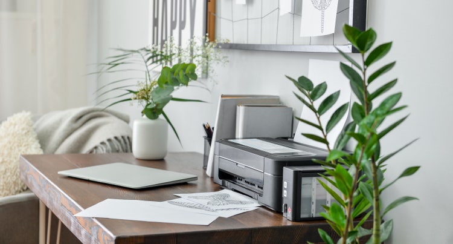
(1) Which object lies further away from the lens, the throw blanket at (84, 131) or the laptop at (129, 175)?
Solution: The throw blanket
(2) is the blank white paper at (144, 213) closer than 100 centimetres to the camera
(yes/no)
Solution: No
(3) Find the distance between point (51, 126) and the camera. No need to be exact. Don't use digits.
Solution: Three hundred one centimetres
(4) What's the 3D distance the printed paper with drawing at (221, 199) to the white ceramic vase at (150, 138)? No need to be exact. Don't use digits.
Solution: Fifty-eight centimetres
